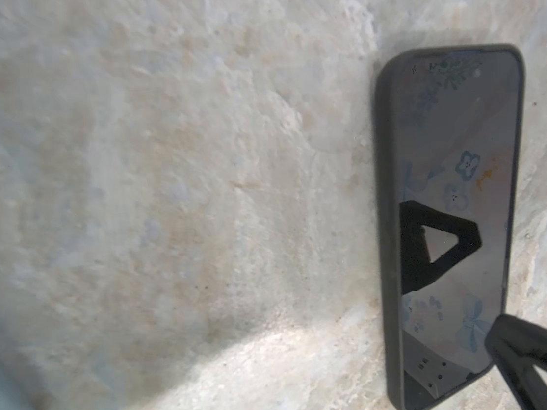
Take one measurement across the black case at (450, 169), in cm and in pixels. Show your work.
True size ≈ 15.3 cm
Edge pixels: (446, 46), (459, 390)
Size in the image = √((459 − 446)² + (390 − 46)²) = 344 px
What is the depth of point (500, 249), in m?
0.166
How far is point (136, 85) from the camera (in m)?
0.089
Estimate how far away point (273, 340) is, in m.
0.126
